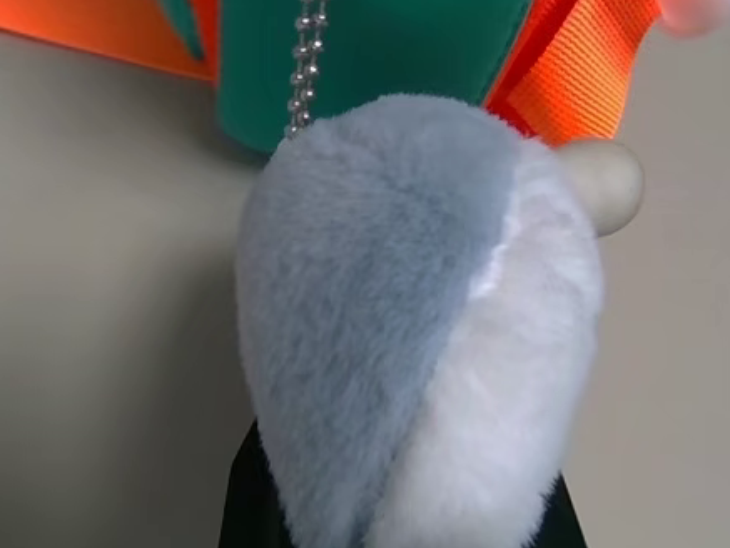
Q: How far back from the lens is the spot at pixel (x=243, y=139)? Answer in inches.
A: 6.6
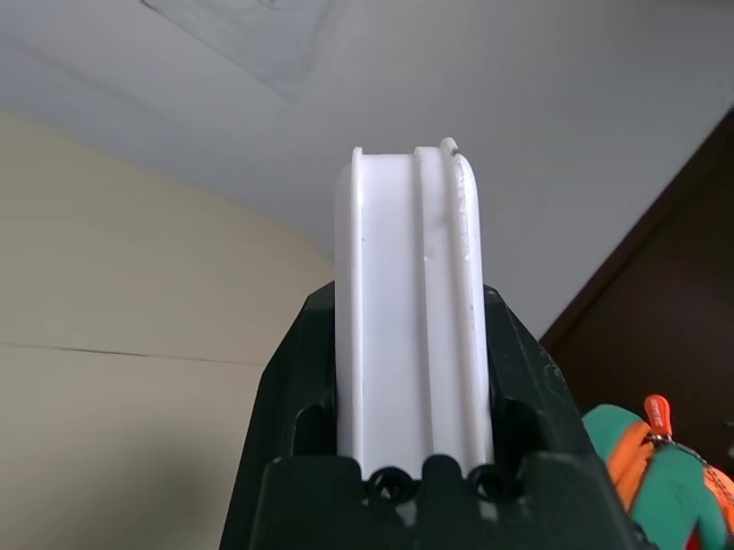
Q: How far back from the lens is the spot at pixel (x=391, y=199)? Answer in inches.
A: 3.6
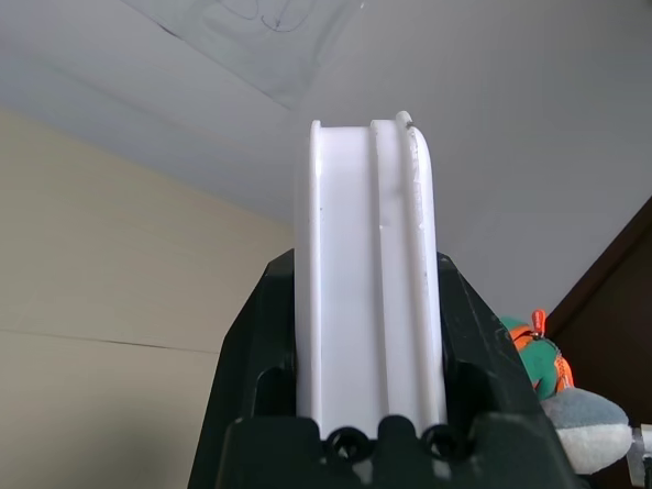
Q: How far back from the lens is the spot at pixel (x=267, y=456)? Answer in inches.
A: 2.3
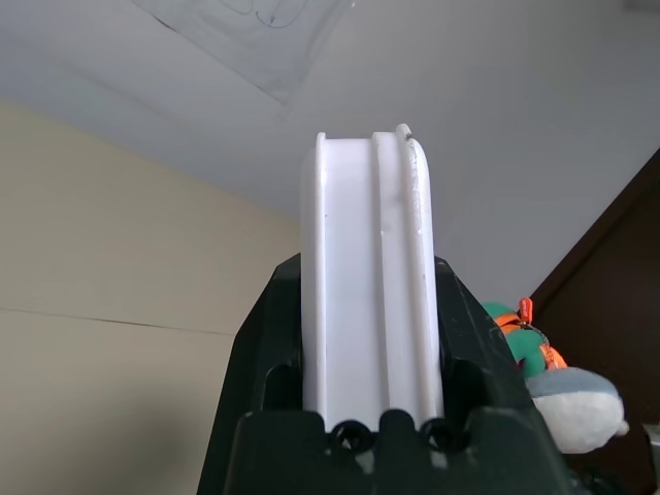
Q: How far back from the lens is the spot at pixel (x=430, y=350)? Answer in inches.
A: 3.1
